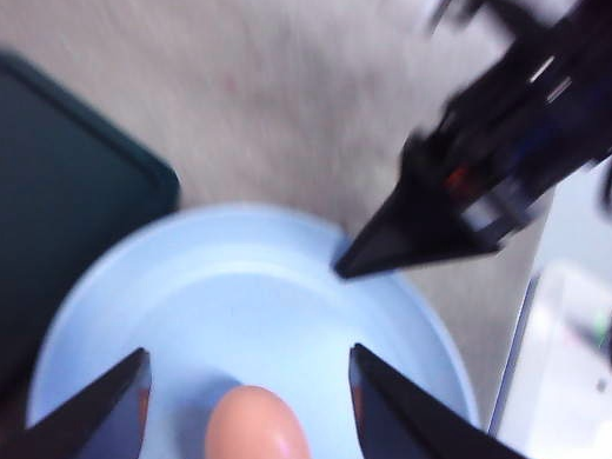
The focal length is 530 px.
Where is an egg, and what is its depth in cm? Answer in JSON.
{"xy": [257, 450], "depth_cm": 20.8}
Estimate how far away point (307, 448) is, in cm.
22.2
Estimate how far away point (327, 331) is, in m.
0.291
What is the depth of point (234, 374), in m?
0.273
